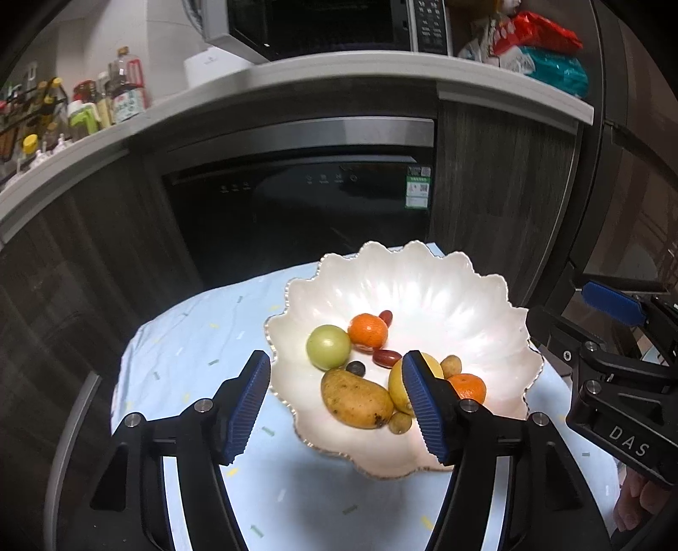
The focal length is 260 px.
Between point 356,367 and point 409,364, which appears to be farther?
point 356,367

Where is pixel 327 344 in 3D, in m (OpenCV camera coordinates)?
(-0.008, 0.055, 0.253)

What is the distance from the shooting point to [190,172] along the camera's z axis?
0.458m

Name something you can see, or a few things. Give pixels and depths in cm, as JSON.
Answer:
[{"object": "pale blue cloth", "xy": [203, 339], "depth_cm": 32.3}, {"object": "white scalloped bowl", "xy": [428, 293], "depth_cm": 33.0}, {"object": "brown-speckled mango", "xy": [355, 399], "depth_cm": 21.5}, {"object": "green fruit", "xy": [329, 345], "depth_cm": 25.3}]

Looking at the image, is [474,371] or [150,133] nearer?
[474,371]

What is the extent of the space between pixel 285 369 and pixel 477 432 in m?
0.199

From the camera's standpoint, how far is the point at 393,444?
204 millimetres

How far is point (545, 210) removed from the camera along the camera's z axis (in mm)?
402

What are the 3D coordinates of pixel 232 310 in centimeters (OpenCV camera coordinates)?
(-15.1, 3.2, 36.3)

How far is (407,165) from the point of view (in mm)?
410

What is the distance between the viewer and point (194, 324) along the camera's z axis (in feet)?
1.128

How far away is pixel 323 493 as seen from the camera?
0.184m

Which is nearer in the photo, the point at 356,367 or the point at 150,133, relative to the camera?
the point at 356,367

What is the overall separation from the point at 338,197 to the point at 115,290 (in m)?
0.511

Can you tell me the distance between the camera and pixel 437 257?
326mm

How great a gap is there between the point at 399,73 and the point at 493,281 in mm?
327

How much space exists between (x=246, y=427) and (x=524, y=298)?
0.731 m

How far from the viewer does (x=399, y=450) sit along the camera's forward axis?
19.4cm
